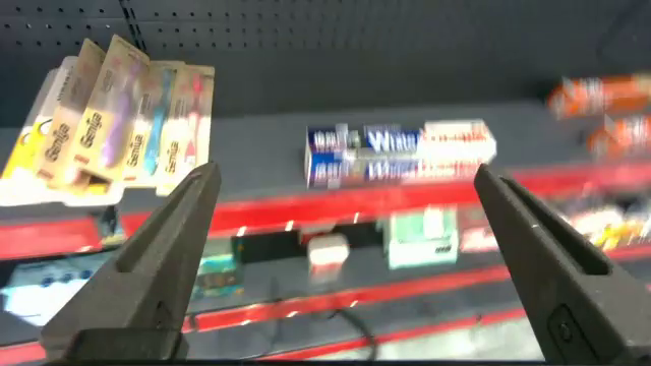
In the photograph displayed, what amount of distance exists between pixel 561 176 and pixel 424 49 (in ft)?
1.07

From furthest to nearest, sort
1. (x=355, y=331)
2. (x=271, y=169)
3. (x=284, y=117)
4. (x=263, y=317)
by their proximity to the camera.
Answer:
(x=355, y=331) > (x=263, y=317) > (x=284, y=117) > (x=271, y=169)

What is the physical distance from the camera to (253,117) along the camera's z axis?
46.0 centimetres

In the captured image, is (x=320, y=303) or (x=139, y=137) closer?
(x=139, y=137)

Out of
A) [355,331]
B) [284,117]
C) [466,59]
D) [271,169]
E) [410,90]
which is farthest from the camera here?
[355,331]

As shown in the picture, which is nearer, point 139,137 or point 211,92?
point 139,137

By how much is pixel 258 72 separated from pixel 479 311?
109.0cm

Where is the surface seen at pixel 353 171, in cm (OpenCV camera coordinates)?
(3.0, -1.8, 39.1)

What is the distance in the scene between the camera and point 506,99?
541mm

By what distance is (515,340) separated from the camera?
117.3cm

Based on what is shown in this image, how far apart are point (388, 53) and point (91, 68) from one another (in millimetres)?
466

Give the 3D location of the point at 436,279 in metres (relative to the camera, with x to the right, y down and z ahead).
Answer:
(0.258, 0.219, 0.785)

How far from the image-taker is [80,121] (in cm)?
37.7

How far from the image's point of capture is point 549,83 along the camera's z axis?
1.935 ft

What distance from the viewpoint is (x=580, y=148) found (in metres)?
0.47

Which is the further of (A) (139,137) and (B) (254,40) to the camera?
(B) (254,40)

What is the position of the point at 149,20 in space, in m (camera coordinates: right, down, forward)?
(-0.269, -0.249, 0.494)

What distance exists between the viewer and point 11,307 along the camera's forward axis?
564 millimetres

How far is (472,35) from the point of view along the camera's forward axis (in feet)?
2.06

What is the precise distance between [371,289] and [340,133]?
47.2cm

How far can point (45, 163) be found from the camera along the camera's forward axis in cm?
33.3

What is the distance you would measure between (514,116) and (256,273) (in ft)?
1.90

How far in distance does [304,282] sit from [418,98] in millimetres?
453
